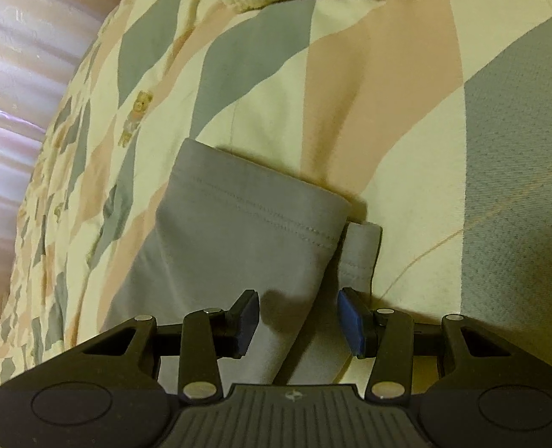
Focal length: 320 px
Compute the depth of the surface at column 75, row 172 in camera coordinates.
I'd estimate 525 mm.
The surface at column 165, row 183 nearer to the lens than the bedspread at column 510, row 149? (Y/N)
N
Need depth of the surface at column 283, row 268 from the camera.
Looks like 151 mm.
